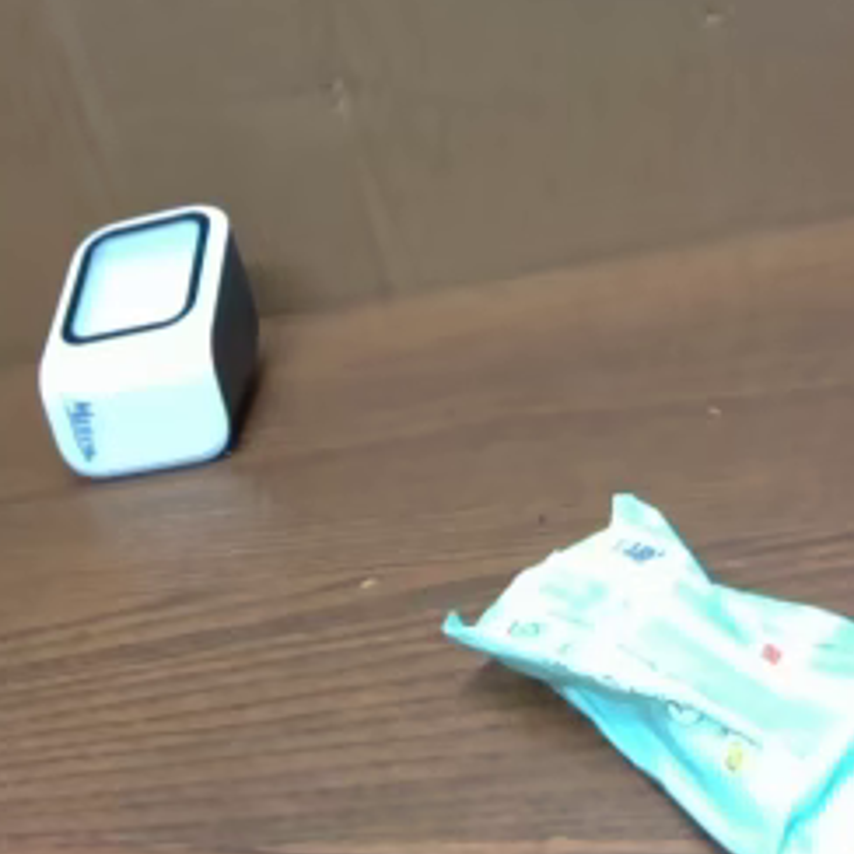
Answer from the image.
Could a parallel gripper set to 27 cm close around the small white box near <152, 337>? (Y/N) Y
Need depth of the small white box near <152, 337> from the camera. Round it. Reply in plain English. The camera sees the small white box near <152, 337> at a depth of 53 cm.
